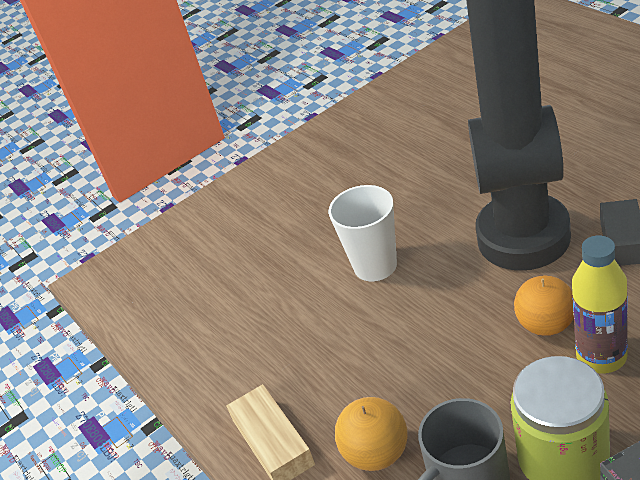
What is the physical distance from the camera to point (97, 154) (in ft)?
7.653

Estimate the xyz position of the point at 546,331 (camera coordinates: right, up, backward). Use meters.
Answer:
(0.240, -0.097, -1.006)

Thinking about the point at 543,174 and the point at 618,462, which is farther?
the point at 543,174

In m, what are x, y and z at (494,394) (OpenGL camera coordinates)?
(0.182, -0.161, -0.990)

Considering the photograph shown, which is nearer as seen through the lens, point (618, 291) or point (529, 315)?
point (618, 291)

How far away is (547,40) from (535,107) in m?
0.509

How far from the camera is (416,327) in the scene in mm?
1082

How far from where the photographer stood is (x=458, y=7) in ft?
9.165

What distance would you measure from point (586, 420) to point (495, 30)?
37.6 cm

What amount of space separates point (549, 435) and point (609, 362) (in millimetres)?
171

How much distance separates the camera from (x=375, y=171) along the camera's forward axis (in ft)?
4.294

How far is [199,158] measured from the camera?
2.511 metres

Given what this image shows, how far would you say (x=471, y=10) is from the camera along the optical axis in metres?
0.920

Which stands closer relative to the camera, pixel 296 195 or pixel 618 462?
pixel 618 462

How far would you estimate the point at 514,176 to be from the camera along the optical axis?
1028 millimetres

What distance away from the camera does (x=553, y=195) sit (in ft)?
3.919

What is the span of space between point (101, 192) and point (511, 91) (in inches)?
67.46
